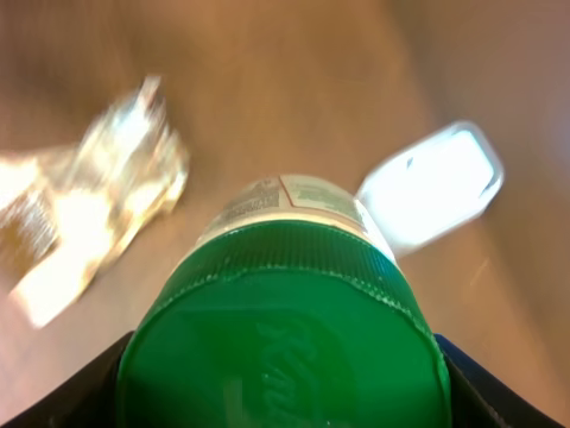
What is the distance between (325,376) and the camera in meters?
0.07

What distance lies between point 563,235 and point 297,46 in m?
0.41

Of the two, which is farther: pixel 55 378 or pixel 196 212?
pixel 196 212

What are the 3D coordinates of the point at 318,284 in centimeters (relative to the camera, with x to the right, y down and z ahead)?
(0.6, 1.3, 7.0)

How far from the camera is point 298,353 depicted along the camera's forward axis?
0.240ft

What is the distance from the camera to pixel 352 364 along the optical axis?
0.241 ft

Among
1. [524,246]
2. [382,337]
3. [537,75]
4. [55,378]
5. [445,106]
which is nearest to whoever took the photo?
[382,337]

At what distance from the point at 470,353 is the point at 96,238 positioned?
451mm

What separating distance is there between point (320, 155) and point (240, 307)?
44.9 centimetres

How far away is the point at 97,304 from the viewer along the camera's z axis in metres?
0.39

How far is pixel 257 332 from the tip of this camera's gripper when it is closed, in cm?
2.7

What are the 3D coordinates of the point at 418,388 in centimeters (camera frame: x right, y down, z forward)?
(2.6, 3.4, 7.4)

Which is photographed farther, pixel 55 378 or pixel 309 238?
pixel 55 378

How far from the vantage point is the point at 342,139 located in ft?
1.71

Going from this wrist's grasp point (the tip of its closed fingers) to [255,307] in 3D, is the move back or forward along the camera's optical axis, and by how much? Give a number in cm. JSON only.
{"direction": "back", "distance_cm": 2.4}

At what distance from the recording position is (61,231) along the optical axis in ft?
1.31

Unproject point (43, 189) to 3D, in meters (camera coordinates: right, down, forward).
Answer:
(-0.253, -0.026, 0.409)

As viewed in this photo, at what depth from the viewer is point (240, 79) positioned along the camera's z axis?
20.30 inches

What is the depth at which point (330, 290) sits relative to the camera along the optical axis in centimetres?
7.0

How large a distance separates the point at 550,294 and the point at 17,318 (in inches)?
21.97

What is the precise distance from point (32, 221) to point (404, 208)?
1.288 feet

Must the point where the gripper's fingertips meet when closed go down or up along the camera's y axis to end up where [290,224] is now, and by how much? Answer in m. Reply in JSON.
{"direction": "up", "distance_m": 0.032}

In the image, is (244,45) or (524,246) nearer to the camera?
(524,246)

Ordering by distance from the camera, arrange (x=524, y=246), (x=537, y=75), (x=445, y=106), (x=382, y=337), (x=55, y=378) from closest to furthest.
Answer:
1. (x=382, y=337)
2. (x=55, y=378)
3. (x=537, y=75)
4. (x=524, y=246)
5. (x=445, y=106)

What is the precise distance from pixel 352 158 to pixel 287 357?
46.3 cm

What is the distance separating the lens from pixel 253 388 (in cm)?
7.5

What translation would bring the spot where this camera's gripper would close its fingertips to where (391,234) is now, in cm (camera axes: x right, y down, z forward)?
(11.5, -1.1, 32.8)
